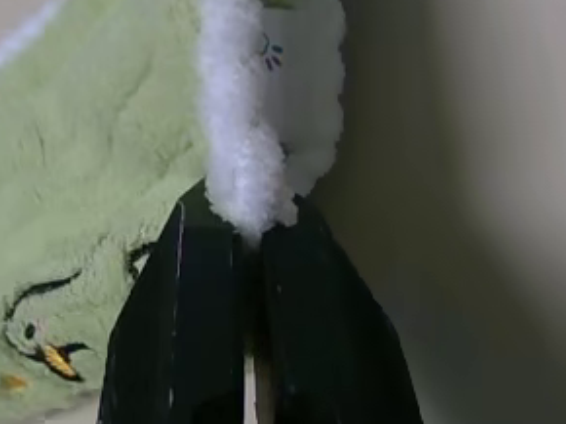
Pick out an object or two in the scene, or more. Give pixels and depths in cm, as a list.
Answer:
- white edging [256, 90]: 12.3 cm

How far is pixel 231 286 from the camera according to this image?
97mm

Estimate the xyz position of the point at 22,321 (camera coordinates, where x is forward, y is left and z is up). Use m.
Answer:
(0.159, 0.055, -0.023)

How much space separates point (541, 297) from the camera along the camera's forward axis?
128 millimetres

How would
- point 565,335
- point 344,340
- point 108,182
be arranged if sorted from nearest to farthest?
point 344,340 → point 565,335 → point 108,182

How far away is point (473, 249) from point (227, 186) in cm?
4.7

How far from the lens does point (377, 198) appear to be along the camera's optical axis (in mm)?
151

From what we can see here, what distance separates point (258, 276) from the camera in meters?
0.11

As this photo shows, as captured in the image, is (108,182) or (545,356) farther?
(108,182)

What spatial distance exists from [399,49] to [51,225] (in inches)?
3.56

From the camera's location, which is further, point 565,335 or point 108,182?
point 108,182

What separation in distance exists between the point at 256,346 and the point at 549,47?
0.253ft

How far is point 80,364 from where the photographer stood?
155 millimetres

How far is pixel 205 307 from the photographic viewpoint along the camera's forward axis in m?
0.09

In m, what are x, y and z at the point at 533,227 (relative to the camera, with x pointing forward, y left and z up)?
(0.132, -0.039, -0.002)

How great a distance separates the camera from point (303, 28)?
14.3 cm

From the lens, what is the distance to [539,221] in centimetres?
13.2

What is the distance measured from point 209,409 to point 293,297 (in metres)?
0.02
